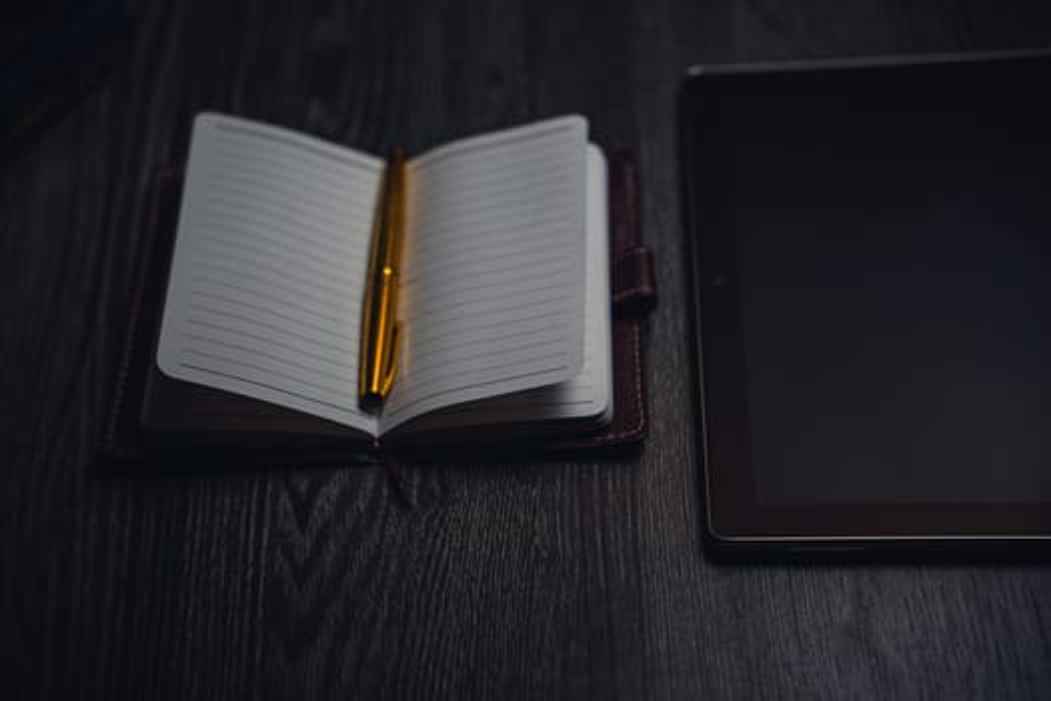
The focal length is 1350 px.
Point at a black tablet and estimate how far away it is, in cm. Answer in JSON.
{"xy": [873, 303], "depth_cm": 55.1}
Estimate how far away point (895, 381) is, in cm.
53.5
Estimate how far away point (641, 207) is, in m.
0.606
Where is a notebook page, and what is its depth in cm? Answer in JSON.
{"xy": [271, 267], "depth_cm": 55.5}
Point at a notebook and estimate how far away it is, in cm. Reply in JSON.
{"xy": [451, 307], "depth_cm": 55.1}
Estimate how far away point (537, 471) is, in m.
0.549
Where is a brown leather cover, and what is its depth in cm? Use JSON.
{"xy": [313, 439], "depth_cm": 54.3}
